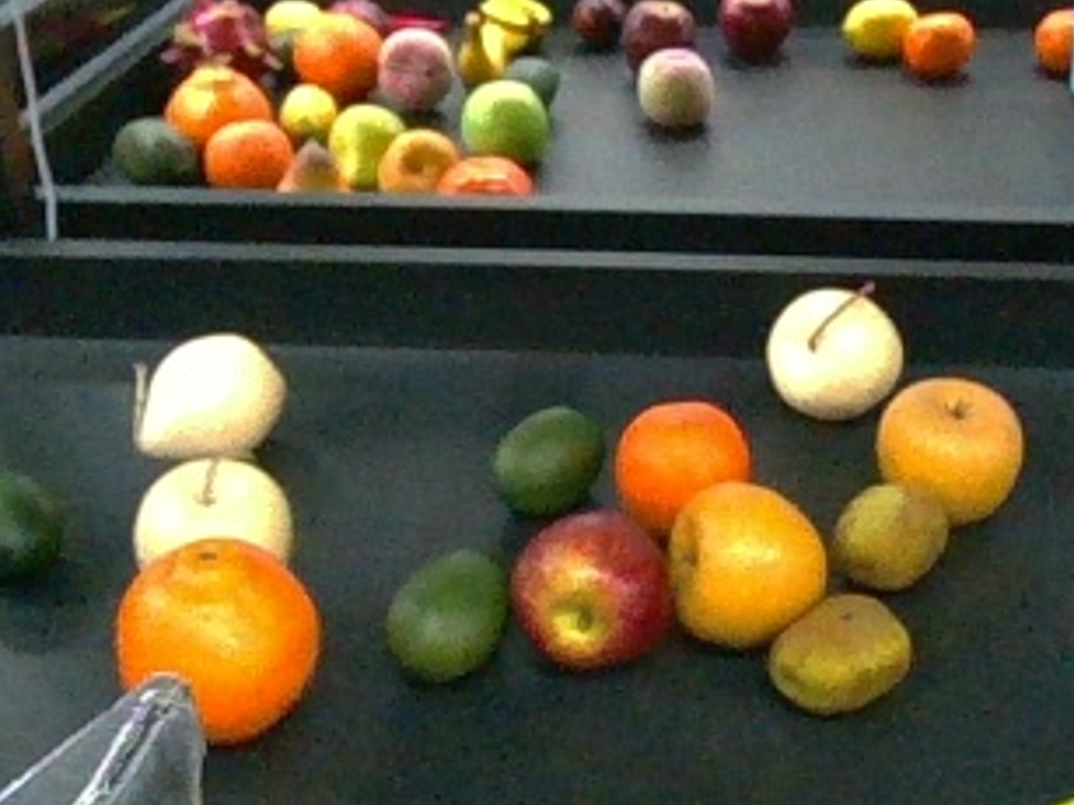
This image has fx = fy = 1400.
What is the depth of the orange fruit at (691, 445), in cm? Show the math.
True span ≈ 8.0 cm
Edges: (619, 496), (731, 418)
Span in pixels = √((731 - 619)² + (496 - 418)²) = 136 px
Depth = focal length · true span / span in pixels = 1400 · 8.0 / 136 = 82.4 cm
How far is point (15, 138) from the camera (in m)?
1.078
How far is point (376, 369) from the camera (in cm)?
101.3
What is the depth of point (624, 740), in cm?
68.7
